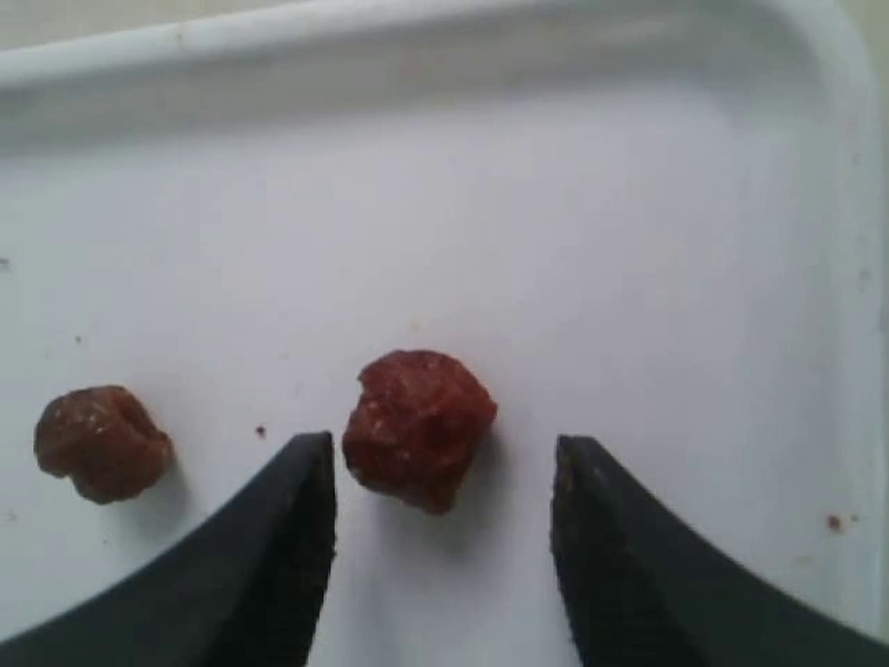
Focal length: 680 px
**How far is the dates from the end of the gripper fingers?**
Around 12mm, I'd say.

